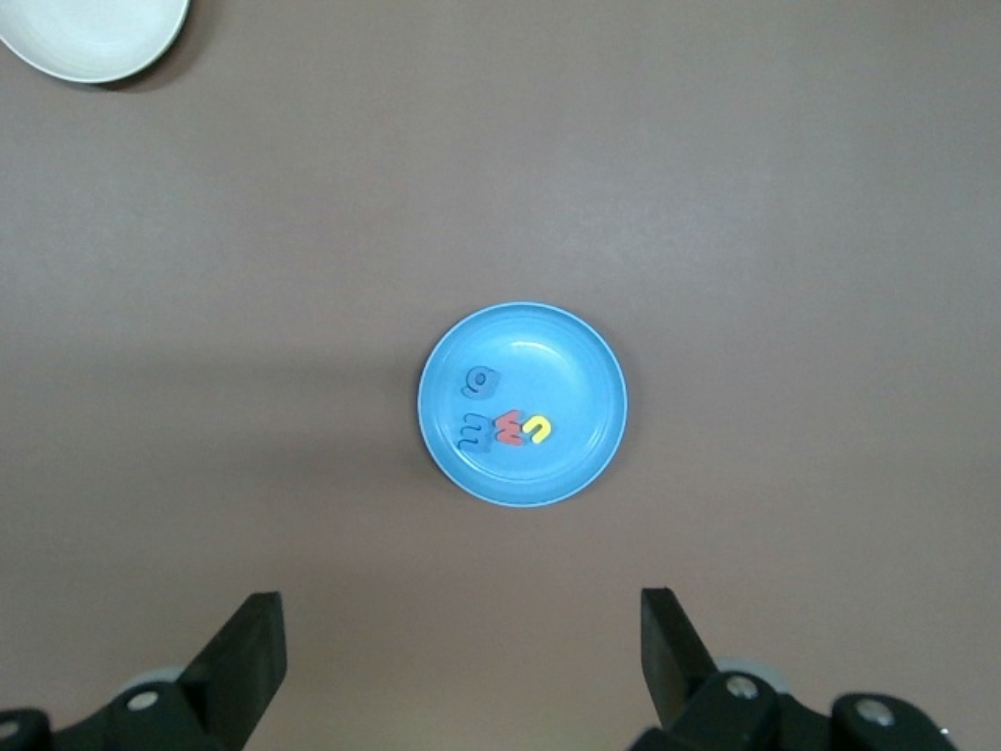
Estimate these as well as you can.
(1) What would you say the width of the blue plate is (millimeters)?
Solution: Approximately 197 mm.
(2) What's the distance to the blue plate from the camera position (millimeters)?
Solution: It's about 585 mm away.
